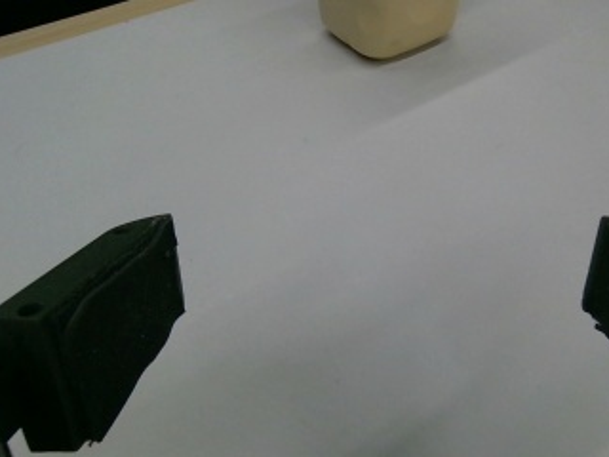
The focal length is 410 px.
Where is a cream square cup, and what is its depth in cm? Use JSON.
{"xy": [385, 27], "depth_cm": 26.4}
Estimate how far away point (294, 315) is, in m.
0.172
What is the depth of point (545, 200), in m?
0.206
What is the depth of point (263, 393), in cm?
15.3
